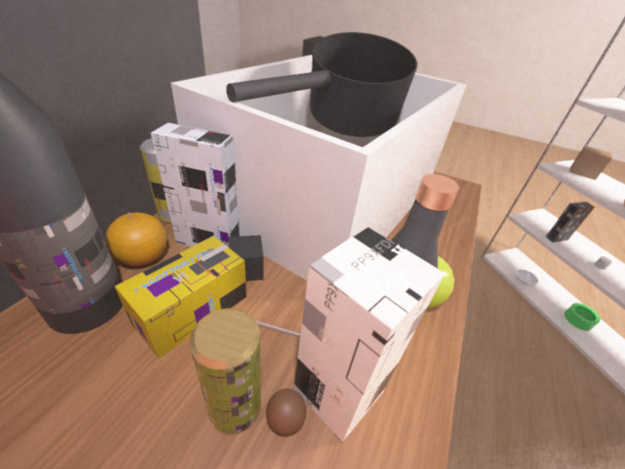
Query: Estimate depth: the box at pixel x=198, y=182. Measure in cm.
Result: 42.3cm.
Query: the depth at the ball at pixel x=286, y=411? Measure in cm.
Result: 29.7cm.
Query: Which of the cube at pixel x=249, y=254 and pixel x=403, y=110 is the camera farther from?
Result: Pixel x=403, y=110.
